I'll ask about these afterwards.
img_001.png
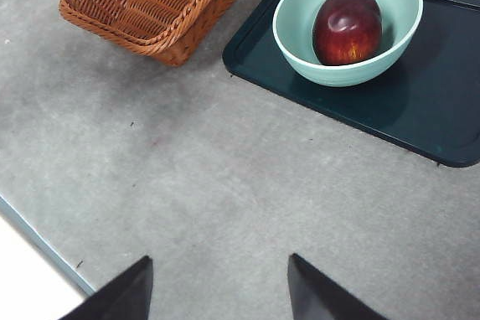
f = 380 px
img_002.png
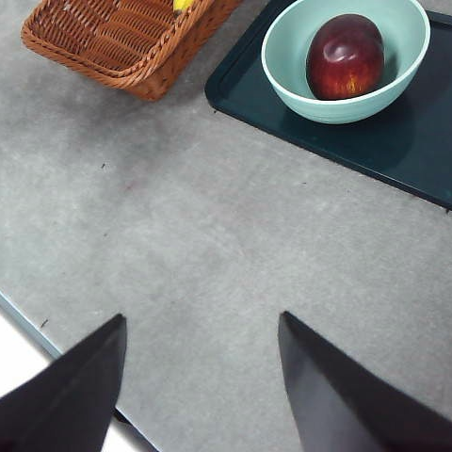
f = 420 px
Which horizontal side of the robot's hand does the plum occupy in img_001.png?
right
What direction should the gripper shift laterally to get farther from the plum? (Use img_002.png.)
left
